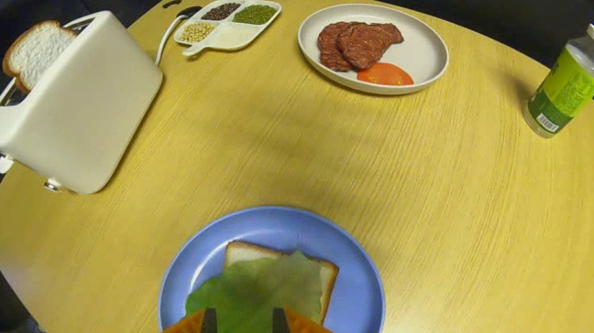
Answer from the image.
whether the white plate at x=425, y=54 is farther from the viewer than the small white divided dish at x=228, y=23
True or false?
False.
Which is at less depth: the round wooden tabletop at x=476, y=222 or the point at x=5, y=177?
round wooden tabletop at x=476, y=222
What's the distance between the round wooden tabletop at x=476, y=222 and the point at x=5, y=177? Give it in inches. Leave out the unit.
30.7
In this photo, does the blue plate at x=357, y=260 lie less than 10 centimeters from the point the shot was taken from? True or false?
False.
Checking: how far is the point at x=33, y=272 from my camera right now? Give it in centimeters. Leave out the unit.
29.2
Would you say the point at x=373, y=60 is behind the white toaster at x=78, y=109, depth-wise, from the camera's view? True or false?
True.
